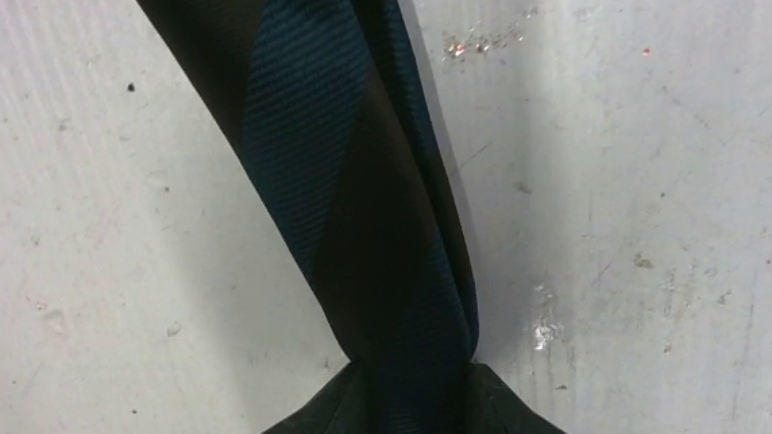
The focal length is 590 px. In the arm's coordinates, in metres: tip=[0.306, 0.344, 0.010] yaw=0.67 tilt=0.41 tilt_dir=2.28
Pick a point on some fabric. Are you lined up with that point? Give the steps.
Fabric: pixel (293, 53)
Where the gripper would land: (414, 376)
Offset right in the image ≈ -0.021 m
Offset up in the image ≈ 0.077 m
Image right, in the arm's axes = (cos(yaw), sin(yaw)) = (cos(0.67), sin(0.67)) = (0.784, 0.621)
Image up, in the arm's axes = (-sin(yaw), cos(yaw)) = (-0.621, 0.784)
Move = offset right * image right + offset up * image up = -0.021 * (0.784, 0.621) + 0.077 * (-0.621, 0.784) = (-0.064, 0.047) m
Target = tip + move = (0.306, 0.344) + (-0.064, 0.047) = (0.242, 0.391) m
Distance to move = sqrt((-0.064)^2 + 0.047^2) = 0.079 m
Lined up (within 0.02 m)? 0.079 >= 0.02, so no
